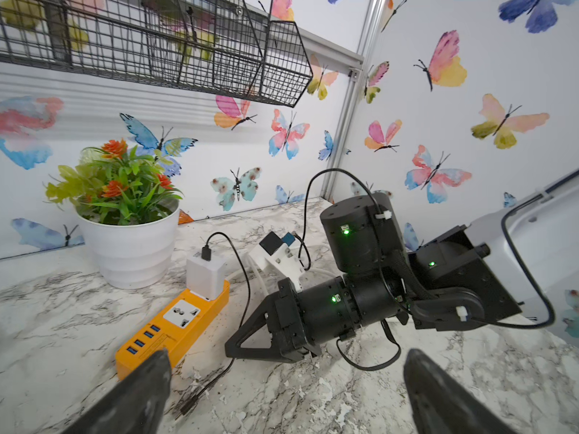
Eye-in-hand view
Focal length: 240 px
**As seen in the photo, which lies farther from the camera: the point at (52, 408) or the point at (469, 77)?**
The point at (469, 77)

**nearer the camera? the point at (88, 275) or the point at (213, 66)**
The point at (88, 275)

**How much distance separates the camera from the point at (71, 110)? In centimetres, please. A rough figure will do.**
~36 cm

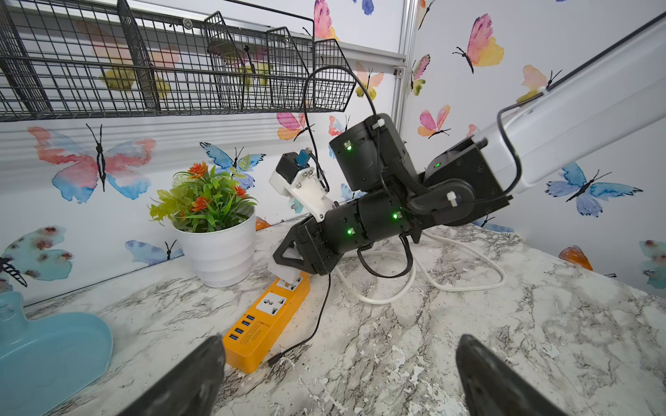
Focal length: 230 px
**As seen in the photo, which lies farther from the camera: the point at (398, 155) or the point at (153, 166)?**
The point at (153, 166)

**nearer the camera? the point at (486, 102) or the point at (184, 151)**
The point at (184, 151)

**How much distance separates the camera from the point at (165, 304)? In centimetres, please. A rough figure will do.**
~37 cm

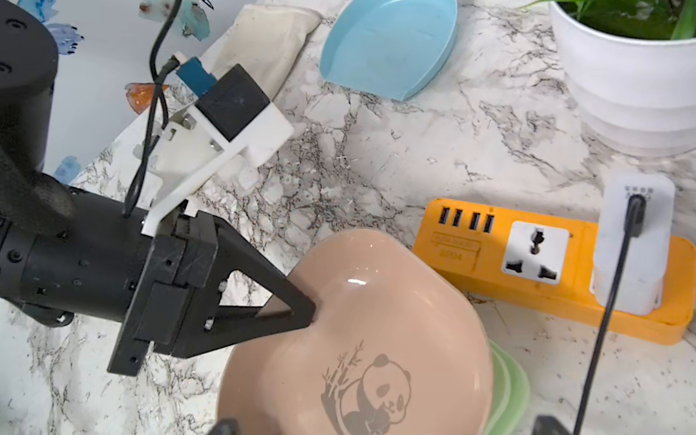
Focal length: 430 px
**As seen in the photo, which lies farther from the camera: the point at (311, 126) or the point at (69, 11)?**
The point at (69, 11)

**nearer the camera? the point at (656, 355) or the point at (15, 230)**
The point at (15, 230)

**How much distance separates the camera from the point at (644, 363)? In centimetres, please. A rough figure will do.**
~23 cm

